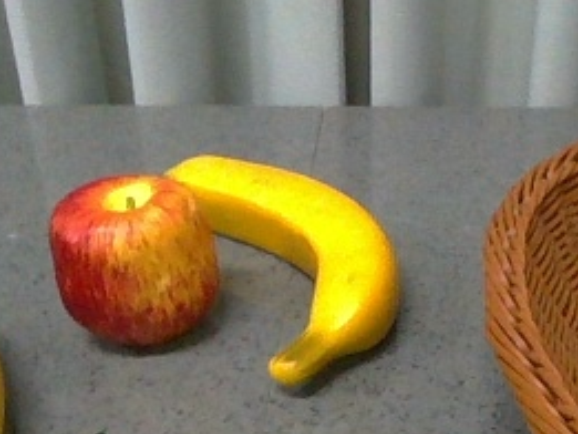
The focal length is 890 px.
Of the spot at pixel [486, 393] and the spot at pixel [158, 3], which has the smaller depth?
the spot at pixel [486, 393]
Is it the case that the spot at pixel [448, 125] lies farther from the camera than the spot at pixel [348, 432]?
yep
How far is the spot at pixel [410, 76] from where the picture was taken?
0.654 meters
